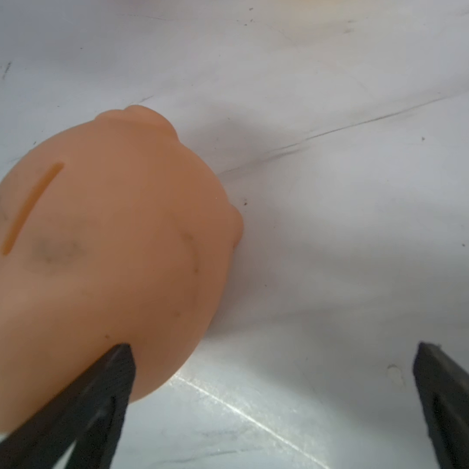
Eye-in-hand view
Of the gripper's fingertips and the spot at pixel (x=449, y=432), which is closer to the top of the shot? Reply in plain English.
The gripper's fingertips are closer to the top edge than the spot at pixel (x=449, y=432).

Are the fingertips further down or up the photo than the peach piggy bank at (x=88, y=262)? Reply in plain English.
In the photo, the fingertips appear further down.

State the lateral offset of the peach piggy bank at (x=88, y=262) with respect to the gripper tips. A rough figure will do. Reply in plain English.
Taken left-right from the claw, the peach piggy bank at (x=88, y=262) is located 5 cm left.

